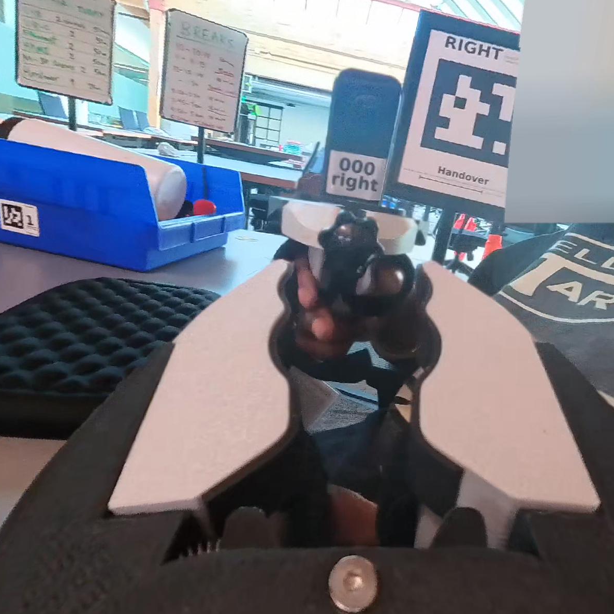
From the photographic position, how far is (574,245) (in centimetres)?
25.7

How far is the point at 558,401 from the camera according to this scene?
7.3 cm

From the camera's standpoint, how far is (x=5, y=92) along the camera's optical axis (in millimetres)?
5064

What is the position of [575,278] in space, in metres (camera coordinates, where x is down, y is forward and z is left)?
(-0.017, 0.237, -0.166)

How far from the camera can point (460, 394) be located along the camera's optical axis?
0.077 m

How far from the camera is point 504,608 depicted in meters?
0.046

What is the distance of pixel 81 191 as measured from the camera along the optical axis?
0.412 m

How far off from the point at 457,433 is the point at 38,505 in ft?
0.215

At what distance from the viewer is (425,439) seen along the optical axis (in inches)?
2.74

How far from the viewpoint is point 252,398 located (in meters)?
0.081

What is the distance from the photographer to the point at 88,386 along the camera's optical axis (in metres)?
0.210

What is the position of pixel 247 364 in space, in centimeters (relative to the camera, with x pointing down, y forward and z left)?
(1.2, 8.9, 1.2)

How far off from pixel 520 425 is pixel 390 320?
0.494 feet

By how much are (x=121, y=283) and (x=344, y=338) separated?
7.70 inches

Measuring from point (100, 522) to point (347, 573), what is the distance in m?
0.036

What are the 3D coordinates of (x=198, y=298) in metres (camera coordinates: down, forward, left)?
(-0.006, 0.329, 0.079)
